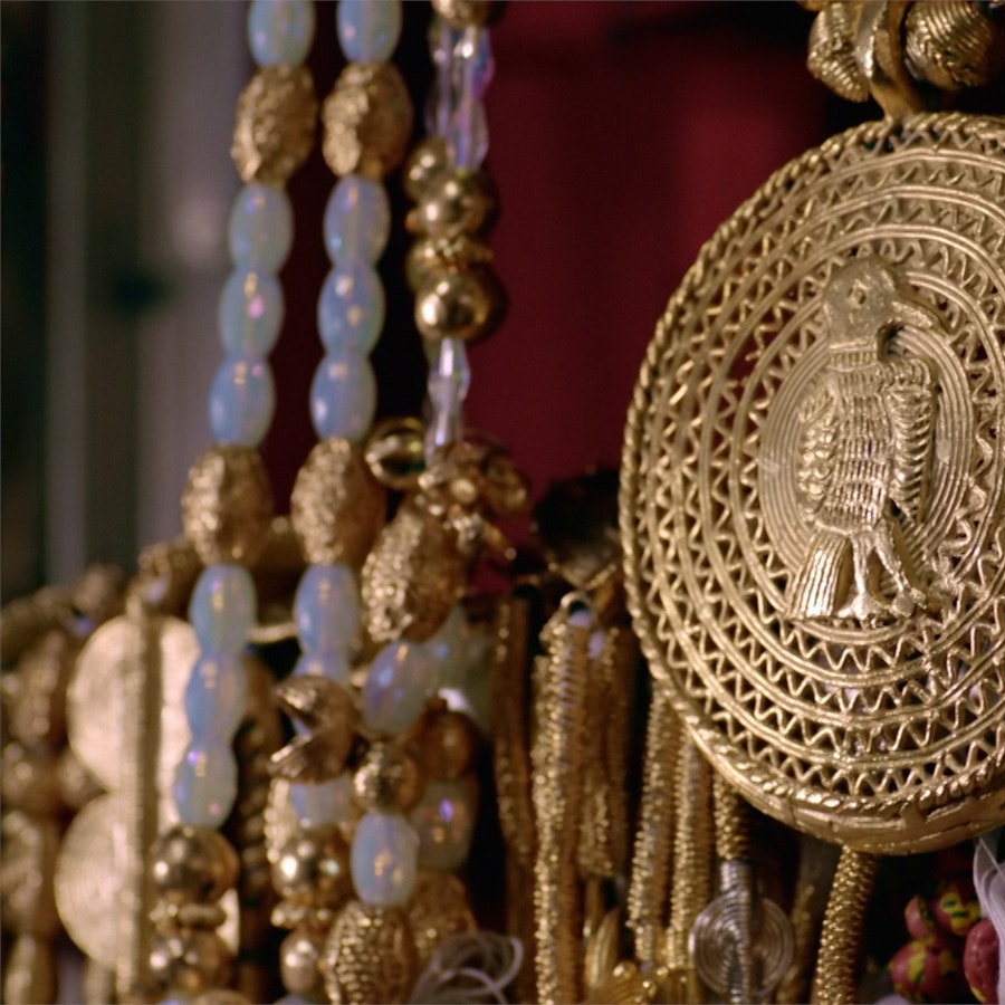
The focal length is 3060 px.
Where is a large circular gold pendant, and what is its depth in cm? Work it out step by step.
Position in the image: (917, 478)
Edge pixels: (848, 843), (987, 118)
Span in pixels = √((987 − 848)² + (843 − 118)²) = 738 px
Physical span ≈ 9.8 cm
Distance from the camera = focal length × physical span / span in pixels = 3060 × 9.8 / 738 = 40.6 cm
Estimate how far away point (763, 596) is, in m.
0.420
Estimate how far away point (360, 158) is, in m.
0.484
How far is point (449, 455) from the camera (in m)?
0.464
